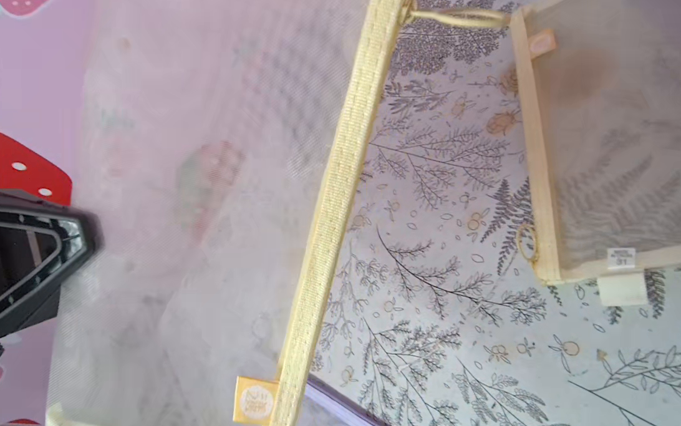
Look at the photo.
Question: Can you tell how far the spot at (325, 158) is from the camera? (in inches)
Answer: Approx. 5.7 in.

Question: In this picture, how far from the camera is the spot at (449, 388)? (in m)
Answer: Approx. 0.316 m.

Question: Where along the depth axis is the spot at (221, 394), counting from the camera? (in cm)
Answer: Approx. 14.8 cm.

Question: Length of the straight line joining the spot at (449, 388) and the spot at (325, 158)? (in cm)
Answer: Approx. 23.5 cm.

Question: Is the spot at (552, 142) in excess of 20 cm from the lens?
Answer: Yep.

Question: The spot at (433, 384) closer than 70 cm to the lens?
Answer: Yep.

